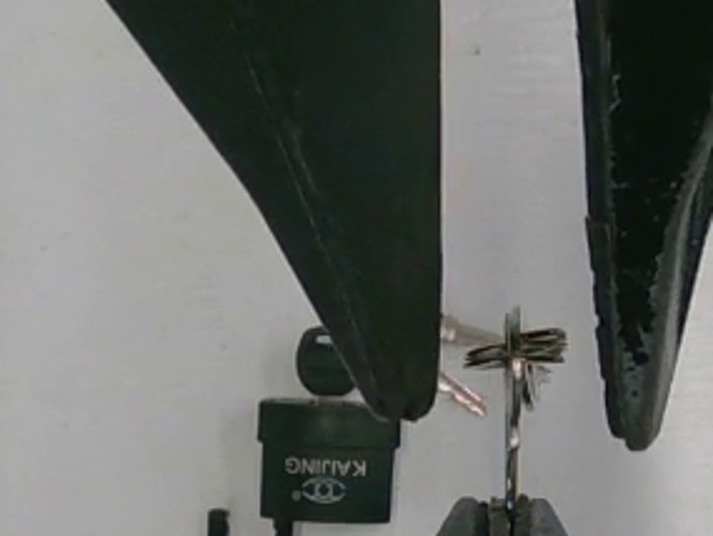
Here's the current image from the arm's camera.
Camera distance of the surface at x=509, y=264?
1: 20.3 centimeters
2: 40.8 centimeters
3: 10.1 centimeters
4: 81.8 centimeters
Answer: 2
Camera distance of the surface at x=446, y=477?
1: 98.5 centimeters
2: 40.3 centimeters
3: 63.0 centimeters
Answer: 2
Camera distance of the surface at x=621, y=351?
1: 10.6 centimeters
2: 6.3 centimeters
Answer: 1
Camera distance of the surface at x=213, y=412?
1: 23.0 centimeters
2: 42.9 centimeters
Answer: 2
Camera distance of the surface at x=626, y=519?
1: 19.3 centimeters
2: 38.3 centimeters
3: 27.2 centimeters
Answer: 2
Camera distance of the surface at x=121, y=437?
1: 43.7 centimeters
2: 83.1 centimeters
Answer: 1
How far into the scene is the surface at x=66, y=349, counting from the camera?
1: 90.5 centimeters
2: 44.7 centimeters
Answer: 2
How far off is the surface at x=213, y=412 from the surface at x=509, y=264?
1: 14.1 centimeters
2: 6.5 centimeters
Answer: 1
